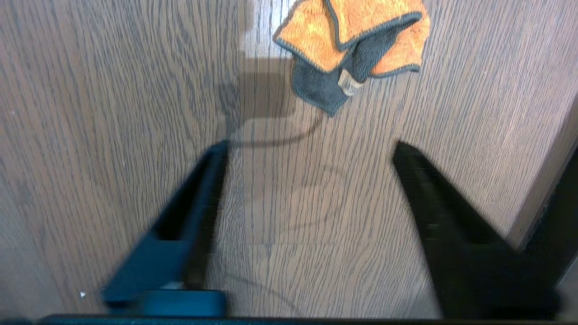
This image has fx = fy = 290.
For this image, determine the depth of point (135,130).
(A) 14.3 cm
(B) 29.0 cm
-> B
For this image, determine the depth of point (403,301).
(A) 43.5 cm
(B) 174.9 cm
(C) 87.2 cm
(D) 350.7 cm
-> A
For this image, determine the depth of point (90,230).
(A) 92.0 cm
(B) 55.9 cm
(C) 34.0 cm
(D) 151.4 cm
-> C
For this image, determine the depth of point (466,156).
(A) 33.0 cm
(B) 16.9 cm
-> A
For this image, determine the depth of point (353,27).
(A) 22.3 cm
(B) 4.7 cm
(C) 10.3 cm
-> A
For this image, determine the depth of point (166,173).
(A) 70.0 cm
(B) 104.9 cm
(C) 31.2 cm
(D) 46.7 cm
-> C
